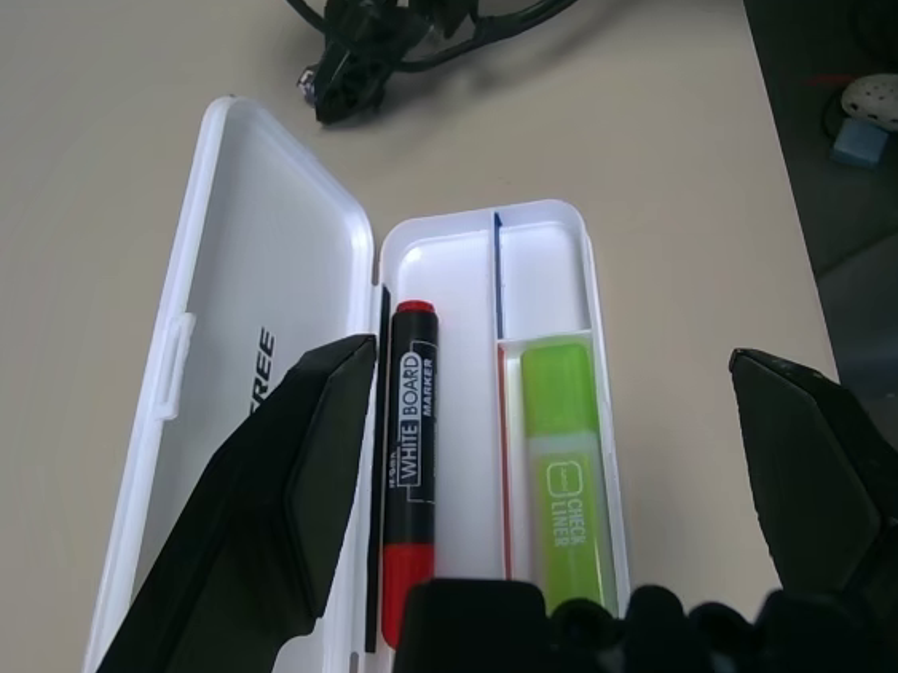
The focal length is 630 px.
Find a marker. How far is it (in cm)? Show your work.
Pixel: (409, 512)
Endpoints: (387, 474), (435, 474)
Span in pixels = 435 − 387 = 48 px
True span ≈ 1.6 cm
Distance = focal length × true span / span in pixels = 630 × 1.6 / 48 = 21.0 cm
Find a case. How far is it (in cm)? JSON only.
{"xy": [271, 283], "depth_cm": 20.8}
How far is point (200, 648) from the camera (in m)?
0.067
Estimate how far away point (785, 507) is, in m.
0.097
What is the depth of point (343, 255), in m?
0.252
